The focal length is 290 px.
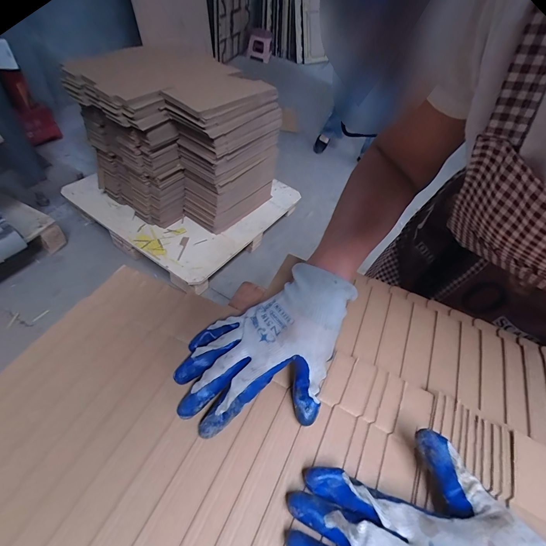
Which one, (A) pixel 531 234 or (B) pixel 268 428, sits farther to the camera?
(B) pixel 268 428

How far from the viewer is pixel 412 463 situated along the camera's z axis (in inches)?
10.17

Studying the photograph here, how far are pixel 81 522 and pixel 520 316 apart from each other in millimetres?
522

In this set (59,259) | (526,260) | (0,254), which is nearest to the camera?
(526,260)

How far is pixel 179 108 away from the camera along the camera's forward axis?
0.964 meters

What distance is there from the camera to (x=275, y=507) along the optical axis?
0.763ft

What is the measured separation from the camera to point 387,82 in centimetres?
193.9

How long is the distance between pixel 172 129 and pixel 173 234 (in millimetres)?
424

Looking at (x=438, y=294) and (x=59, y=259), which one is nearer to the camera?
(x=438, y=294)

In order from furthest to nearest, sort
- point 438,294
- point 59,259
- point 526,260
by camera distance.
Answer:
point 59,259
point 438,294
point 526,260

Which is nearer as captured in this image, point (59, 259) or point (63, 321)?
point (63, 321)

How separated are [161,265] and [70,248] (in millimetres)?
423

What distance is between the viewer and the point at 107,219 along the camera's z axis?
4.156ft

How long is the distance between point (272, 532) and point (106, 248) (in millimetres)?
1335

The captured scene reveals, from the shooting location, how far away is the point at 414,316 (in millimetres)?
384

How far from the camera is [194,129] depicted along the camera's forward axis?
1.012m

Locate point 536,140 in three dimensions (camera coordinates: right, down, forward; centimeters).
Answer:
(17.2, -8.7, 19.2)

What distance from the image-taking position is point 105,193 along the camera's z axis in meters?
1.340

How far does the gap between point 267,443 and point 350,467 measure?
74 mm

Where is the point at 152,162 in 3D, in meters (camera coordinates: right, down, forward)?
(-0.445, -0.409, 1.089)

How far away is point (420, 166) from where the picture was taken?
32.9cm

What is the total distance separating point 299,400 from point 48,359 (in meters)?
0.253

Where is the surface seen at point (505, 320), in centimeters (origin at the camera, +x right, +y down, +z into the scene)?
(32.1, 6.5, 40.7)
